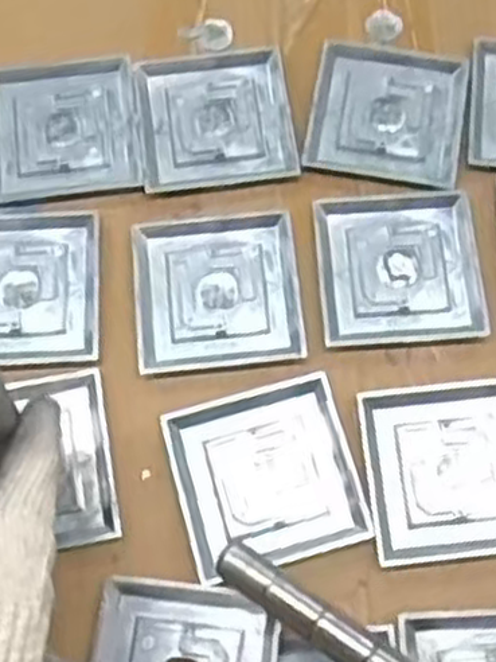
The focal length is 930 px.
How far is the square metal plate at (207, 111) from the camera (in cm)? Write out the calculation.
Endpoints: (140, 130), (291, 111)
Real span ~ 9.2 cm
Span in the image = sqrt((291 - 140)**2 + (130 - 111)**2) = 152 px
Distance from the camera = focal length * real span / span in the image = 930 * 9.2 / 152 = 56.3 cm
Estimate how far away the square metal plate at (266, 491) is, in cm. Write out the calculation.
Endpoints: (179, 502), (351, 454)
Real span ~ 9.3 cm
Span in the image = sqrt((351 - 179)**2 + (502 - 454)**2) = 179 px
Distance from the camera = focal length * real span / span in the image = 930 * 9.3 / 179 = 48.3 cm
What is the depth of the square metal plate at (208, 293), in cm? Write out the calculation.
Endpoints: (134, 302), (299, 284)
Real span ~ 9.3 cm
Span in the image = sqrt((299 - 134)**2 + (302 - 284)**2) = 166 px
Distance from the camera = focal length * real span / span in the image = 930 * 9.3 / 166 = 52.1 cm
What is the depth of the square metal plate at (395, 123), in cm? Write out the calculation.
Endpoints: (311, 102), (463, 125)
Real span ~ 9.3 cm
Span in the image = sqrt((463 - 311)**2 + (125 - 102)**2) = 154 px
Distance from the camera = focal length * real span / span in the image = 930 * 9.3 / 154 = 56.2 cm
